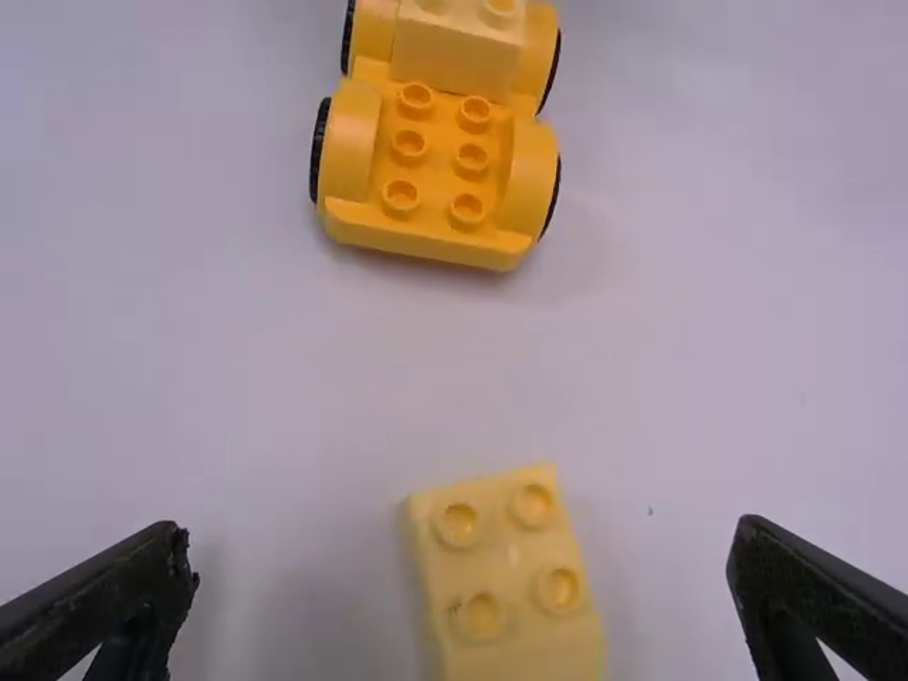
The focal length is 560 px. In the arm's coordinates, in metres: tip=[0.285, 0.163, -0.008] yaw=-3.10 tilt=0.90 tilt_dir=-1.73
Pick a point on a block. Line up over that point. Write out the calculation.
Block: at (508, 613)
Spot straight below the gripper: (444, 556)
Gap right in the picture ≈ 0.013 m
Gap up in the picture ≈ -0.010 m
Picture right, in the arm's axes = (cos(yaw), sin(yaw)) = (cos(-3.10), sin(-3.10)) = (-0.999, -0.042)
Picture up, in the arm's axes = (-sin(yaw), cos(yaw)) = (0.042, -0.999)
Move = gap right × picture right + gap up × picture up = 0.013 × (-0.999, -0.042) + (-0.010) × (0.042, -0.999) = (-0.013, 0.009) m
New position = tip + move = (0.285, 0.163) + (-0.013, 0.009) = (0.272, 0.172) m
Distance to move = √((-0.013)² + 0.009²) = 0.016 m
Lined up before moving (within 0.02 m)? 0.016 < 0.02, so yes
